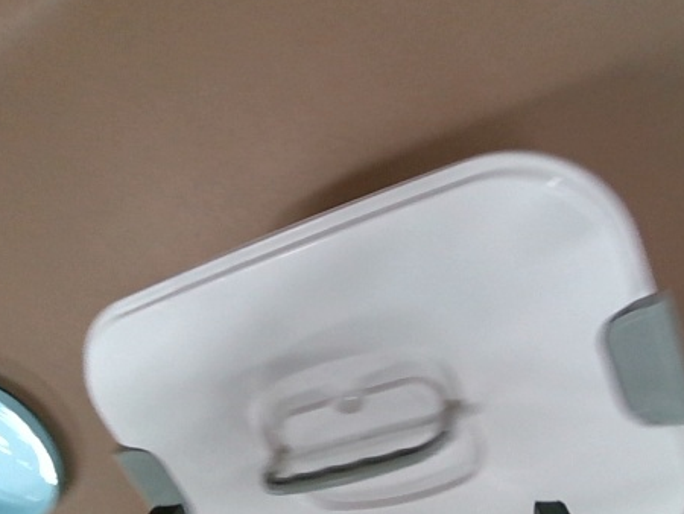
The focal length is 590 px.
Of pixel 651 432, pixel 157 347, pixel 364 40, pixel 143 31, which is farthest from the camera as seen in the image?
pixel 143 31

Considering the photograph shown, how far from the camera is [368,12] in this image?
399 millimetres

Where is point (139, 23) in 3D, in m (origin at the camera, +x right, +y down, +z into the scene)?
(-0.144, -0.167, 0.449)

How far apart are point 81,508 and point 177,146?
44.5cm

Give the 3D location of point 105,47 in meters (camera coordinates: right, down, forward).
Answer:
(-0.174, -0.154, 0.464)

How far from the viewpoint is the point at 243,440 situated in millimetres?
348

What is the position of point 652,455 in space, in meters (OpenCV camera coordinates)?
(0.157, 0.100, 0.276)

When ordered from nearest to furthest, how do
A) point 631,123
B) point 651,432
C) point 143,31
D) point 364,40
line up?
point 651,432, point 631,123, point 364,40, point 143,31

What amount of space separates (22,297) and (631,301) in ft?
1.761

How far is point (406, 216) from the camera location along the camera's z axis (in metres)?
0.274

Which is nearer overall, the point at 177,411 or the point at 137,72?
the point at 177,411

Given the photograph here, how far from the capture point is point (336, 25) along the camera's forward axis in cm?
40.8

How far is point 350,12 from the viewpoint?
403 millimetres

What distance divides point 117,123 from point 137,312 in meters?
0.203

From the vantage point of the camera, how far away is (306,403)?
32.8cm

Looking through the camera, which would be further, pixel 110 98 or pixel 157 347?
pixel 110 98

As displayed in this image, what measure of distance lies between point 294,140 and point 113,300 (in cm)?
23.3

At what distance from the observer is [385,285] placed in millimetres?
290

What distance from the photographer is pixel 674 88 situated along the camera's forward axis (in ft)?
1.171

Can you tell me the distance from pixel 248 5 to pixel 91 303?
30.0 centimetres

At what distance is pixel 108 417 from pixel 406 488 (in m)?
0.187

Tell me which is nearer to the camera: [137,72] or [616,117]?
[616,117]

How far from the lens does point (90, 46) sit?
46.7 centimetres
